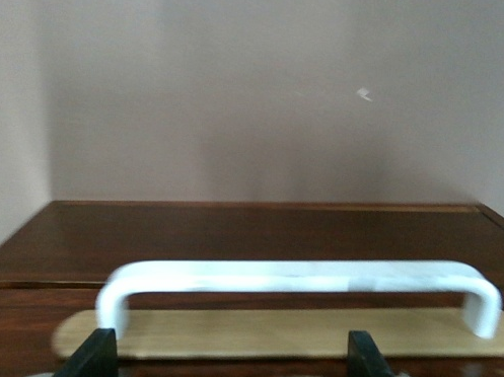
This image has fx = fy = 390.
### left/right distance from the fingertips to the white bar handle near [294, 278]
Use inches. Answer in a sentence.
It's 1.0 inches to the right.

